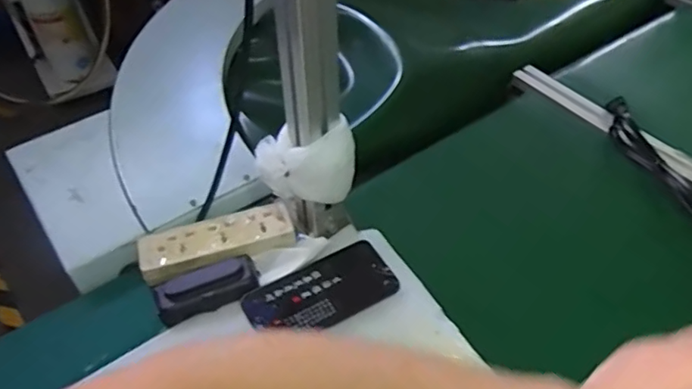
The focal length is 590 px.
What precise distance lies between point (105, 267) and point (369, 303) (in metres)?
0.296

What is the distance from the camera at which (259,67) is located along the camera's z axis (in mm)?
915

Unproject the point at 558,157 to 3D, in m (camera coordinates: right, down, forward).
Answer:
(0.282, -0.049, 0.777)

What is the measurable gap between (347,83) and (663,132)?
1.605 feet

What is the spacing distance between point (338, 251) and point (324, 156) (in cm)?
12.3

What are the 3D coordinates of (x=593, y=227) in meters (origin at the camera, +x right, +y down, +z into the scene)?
(0.320, 0.043, 0.758)

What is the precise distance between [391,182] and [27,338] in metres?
0.457

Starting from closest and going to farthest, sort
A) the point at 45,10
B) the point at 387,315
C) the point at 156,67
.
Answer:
the point at 387,315 < the point at 156,67 < the point at 45,10

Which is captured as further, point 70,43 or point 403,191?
point 70,43

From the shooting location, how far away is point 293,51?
1.659ft

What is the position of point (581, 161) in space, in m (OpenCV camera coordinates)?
(0.310, -0.043, 0.772)

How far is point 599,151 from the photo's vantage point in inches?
30.41

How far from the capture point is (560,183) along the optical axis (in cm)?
77.5

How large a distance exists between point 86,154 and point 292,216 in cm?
28.4

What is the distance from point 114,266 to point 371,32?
0.522 m

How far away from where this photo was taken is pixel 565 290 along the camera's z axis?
76.6 cm

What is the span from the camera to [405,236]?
2.573 feet

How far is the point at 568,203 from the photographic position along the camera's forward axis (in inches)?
30.40

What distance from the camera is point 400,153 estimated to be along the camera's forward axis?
0.853 meters

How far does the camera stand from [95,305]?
640 mm

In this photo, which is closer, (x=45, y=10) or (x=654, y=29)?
(x=654, y=29)

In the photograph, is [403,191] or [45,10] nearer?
[403,191]

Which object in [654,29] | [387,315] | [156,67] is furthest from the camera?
[654,29]
